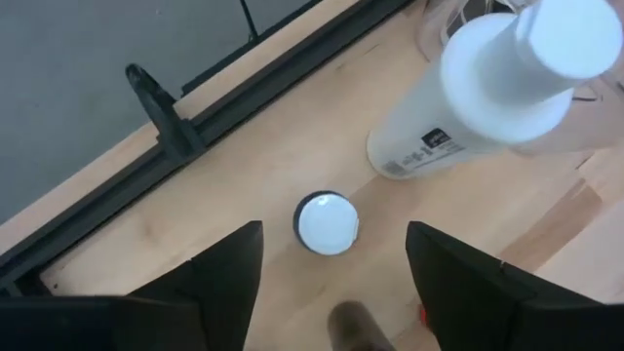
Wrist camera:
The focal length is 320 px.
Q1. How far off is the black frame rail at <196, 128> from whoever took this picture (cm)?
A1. 22.5 cm

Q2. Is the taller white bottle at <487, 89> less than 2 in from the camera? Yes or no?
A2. no

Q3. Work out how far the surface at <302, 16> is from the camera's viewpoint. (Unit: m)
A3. 0.254 m

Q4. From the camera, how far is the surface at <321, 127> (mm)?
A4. 249 mm

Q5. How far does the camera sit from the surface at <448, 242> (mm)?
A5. 88 mm

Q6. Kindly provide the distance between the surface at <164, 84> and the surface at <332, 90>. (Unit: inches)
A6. 39.8 in

